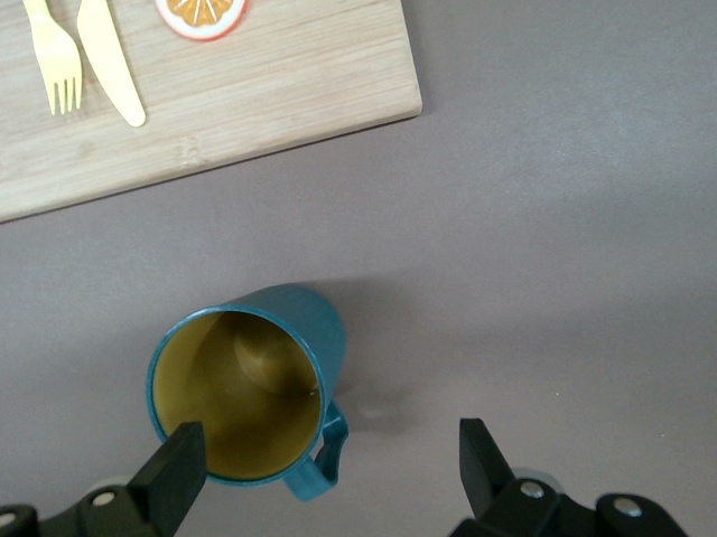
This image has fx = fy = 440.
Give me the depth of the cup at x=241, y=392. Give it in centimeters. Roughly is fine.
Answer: It's 26 centimeters away.
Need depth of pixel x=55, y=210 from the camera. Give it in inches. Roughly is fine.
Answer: The camera is 11 inches from pixel x=55, y=210.
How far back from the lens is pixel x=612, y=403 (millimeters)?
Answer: Maybe 268 millimeters.
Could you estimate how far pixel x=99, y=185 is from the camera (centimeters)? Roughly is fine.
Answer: Depth: 27 centimeters.
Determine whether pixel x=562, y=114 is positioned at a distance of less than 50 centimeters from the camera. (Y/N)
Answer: Y
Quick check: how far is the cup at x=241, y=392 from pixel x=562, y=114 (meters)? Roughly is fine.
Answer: I get 0.25 meters.
